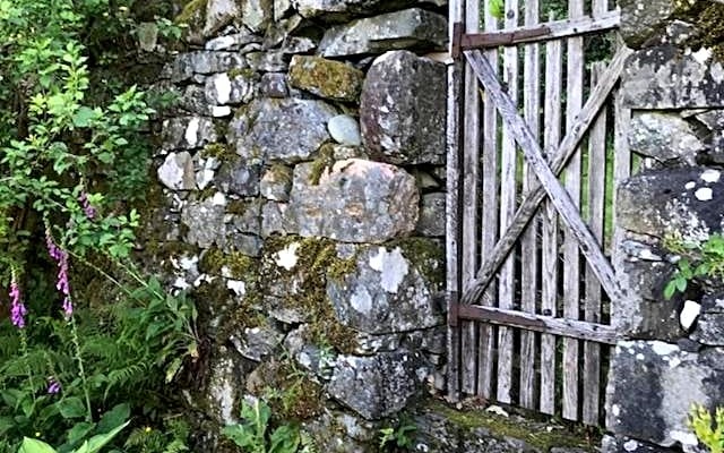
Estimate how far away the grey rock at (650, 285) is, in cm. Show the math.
Opposite edges: (647, 235), (647, 339)
True span ≈ 28.0 cm
Span in the image = 339 − 235 = 104 px
Focal length ≈ 800 px
Depth = focal length × true span / span in the image = 800 × 28.0 / 104 = 215.4 cm
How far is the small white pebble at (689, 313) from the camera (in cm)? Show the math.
Opposite edges: (694, 301), (684, 330)
True span ≈ 8.0 cm
Span in the image = √((694 − 684)² + (330 − 301)²) = 31 px
Depth = focal length × true span / span in the image = 800 × 8.0 / 31 = 206.5 cm
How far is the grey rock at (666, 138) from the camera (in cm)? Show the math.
Opposite edges: (627, 135), (703, 142)
True span ≈ 20.2 cm
Span in the image = √((703 − 627)² + (142 − 135)²) = 76 px
Depth = focal length × true span / span in the image = 800 × 20.2 / 76 = 212.6 cm
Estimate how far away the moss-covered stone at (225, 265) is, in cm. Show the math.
Opposite edges: (199, 258), (257, 271)
True span ≈ 30.4 cm
Span in the image = √((257 − 199)² + (271 − 258)²) = 59 px
Depth = focal length × true span / span in the image = 800 × 30.4 / 59 = 412.2 cm
